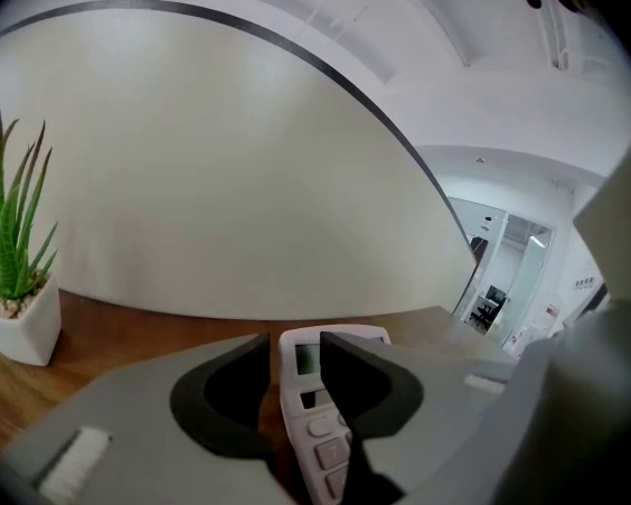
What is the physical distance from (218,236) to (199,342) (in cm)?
9.1

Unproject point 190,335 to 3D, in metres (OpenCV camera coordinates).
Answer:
(-0.105, 0.071, 0.114)

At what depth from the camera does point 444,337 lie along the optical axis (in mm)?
316

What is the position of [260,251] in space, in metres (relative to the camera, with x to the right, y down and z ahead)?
(-0.049, -0.001, 0.146)

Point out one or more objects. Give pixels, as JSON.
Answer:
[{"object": "calculator", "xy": [321, 439]}, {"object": "white pot", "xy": [25, 325]}]

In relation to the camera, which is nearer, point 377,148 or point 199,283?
point 199,283

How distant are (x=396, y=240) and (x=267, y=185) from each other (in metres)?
0.201

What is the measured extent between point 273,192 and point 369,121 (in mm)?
128

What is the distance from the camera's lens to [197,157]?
94mm

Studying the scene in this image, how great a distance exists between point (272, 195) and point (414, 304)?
16.99 inches

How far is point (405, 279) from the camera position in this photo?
308 mm

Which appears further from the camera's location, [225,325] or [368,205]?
[368,205]

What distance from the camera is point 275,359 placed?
0.454 feet

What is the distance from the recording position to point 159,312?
113 millimetres

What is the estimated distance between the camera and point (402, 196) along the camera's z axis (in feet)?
0.702

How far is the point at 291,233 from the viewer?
0.506ft

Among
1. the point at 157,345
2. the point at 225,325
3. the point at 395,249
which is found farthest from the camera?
the point at 395,249

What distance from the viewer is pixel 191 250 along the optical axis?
115 mm
